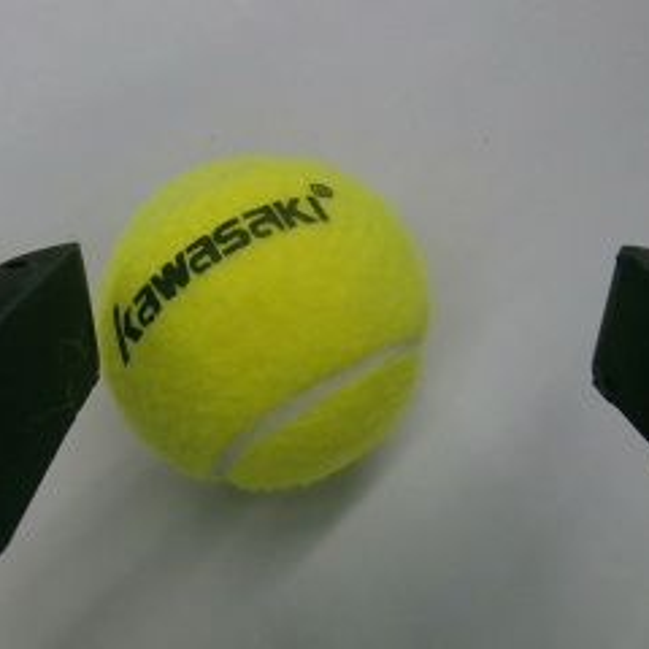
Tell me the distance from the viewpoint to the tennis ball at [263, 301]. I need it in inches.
3.6

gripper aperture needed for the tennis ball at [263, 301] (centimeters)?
5.5

